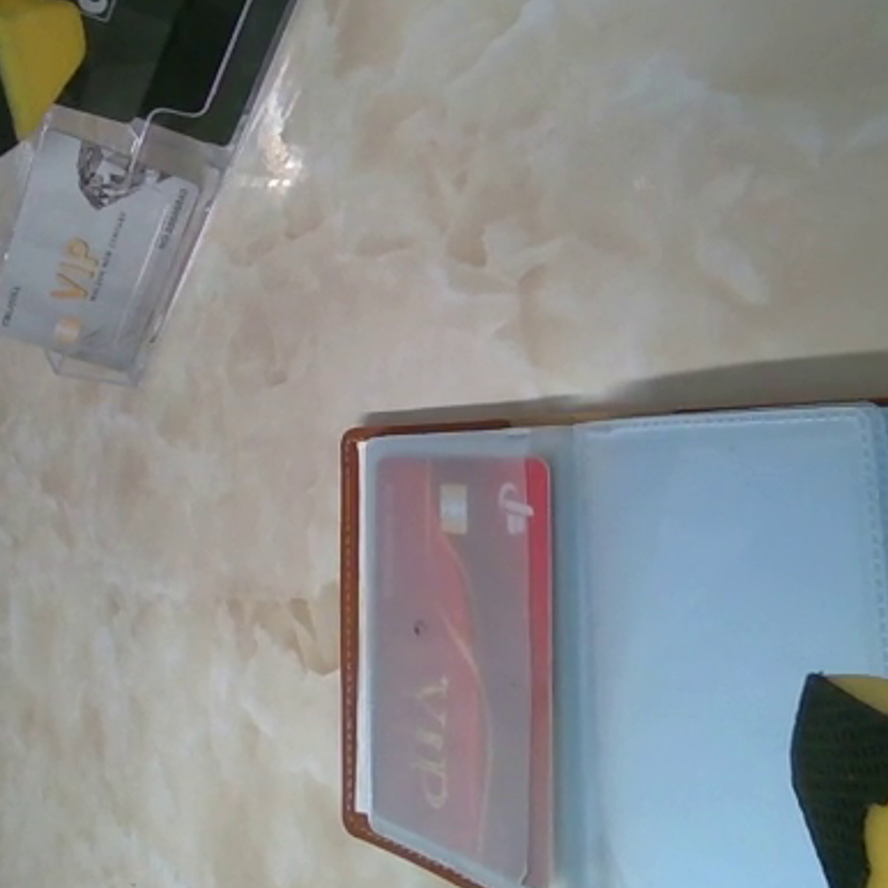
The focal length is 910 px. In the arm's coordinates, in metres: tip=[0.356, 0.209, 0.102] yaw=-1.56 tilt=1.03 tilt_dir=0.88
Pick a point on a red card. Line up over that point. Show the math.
Red card: pixel (463, 670)
Where the gripper would land: (788, 641)
Error right in the image ≈ -0.072 m
Error up in the image ≈ -0.013 m
Image right, in the arm's axes = (cos(yaw), sin(yaw)) = (cos(-1.56), sin(-1.56)) = (0.011, -1.000)
Image up, in the arm's axes = (-sin(yaw), cos(yaw)) = (1.000, 0.011)
Move = error right * image right + error up * image up = -0.072 * (0.011, -1.000) + (-0.013) * (1.000, 0.011) = (-0.014, 0.072) m
Goal = tip + move = (0.356, 0.209) + (-0.014, 0.072) = (0.342, 0.281) m
Distance to move = sqrt((-0.014)^2 + 0.072^2) = 0.073 m
Lined up before the move (within 0.02 m)? 0.073 >= 0.02, so no
